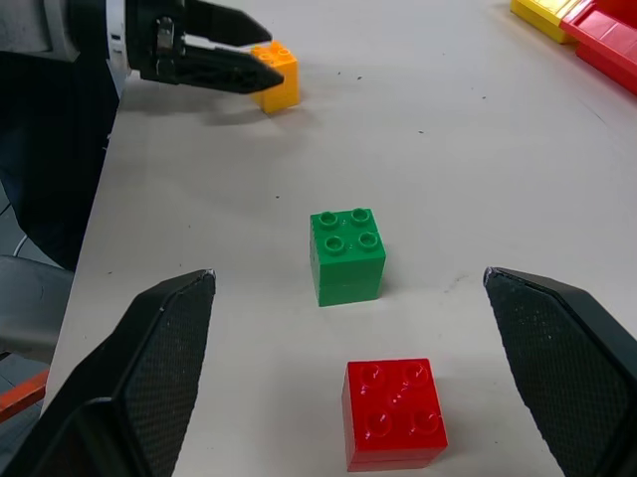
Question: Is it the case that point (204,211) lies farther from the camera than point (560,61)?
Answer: No.

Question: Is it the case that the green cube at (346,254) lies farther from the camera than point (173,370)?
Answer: Yes.

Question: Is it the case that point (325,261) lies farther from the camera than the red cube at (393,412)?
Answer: Yes.

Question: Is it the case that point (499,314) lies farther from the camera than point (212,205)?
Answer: No.

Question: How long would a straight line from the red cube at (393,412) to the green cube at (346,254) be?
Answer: 6.9 cm.

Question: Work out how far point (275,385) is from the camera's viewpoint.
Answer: 16.6 cm.

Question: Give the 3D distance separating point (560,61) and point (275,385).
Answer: 39.9 cm.

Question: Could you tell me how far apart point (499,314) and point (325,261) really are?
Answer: 8.7 cm.

